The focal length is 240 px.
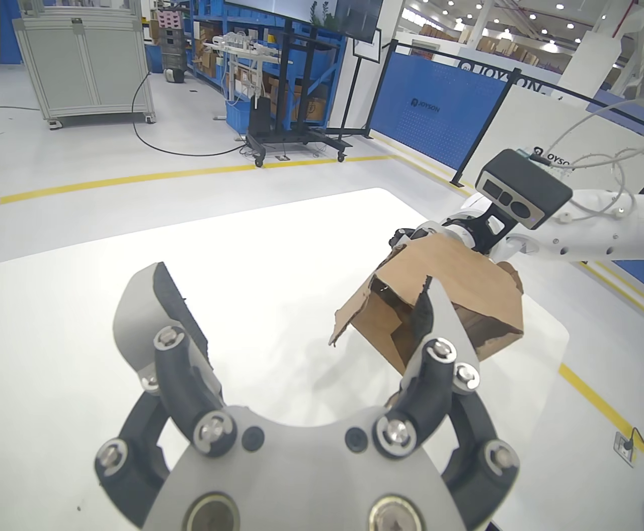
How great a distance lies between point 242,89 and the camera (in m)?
3.14

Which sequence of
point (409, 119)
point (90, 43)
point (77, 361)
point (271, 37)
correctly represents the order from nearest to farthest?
point (77, 361), point (90, 43), point (271, 37), point (409, 119)

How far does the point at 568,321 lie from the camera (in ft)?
4.71

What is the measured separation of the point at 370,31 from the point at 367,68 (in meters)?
1.07

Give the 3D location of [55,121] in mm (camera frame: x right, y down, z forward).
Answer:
(-2409, -1402, 2068)

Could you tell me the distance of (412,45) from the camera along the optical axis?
278.0cm

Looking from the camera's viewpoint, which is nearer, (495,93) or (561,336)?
(561,336)

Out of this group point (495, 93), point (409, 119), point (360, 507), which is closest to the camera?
point (360, 507)

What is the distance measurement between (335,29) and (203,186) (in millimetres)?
1598

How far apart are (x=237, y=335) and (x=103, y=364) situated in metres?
0.15

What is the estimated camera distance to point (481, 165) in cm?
258.6

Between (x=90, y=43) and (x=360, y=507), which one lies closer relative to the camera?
(x=360, y=507)

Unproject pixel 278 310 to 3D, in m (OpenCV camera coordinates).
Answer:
(-0.045, 0.063, 0.367)

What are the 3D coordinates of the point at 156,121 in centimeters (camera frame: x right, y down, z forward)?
(-165.8, -160.5, 253.3)

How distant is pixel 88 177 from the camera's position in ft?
5.25

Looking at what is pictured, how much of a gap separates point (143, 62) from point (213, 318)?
3.07m

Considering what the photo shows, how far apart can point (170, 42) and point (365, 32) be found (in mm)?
4285

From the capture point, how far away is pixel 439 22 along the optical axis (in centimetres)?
319.2

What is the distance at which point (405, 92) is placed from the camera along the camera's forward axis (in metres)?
2.92

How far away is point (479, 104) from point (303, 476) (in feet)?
11.23

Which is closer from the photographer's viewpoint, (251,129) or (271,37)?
(251,129)

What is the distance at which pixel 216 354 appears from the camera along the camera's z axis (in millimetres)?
301

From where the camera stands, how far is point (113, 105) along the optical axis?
2.21 metres
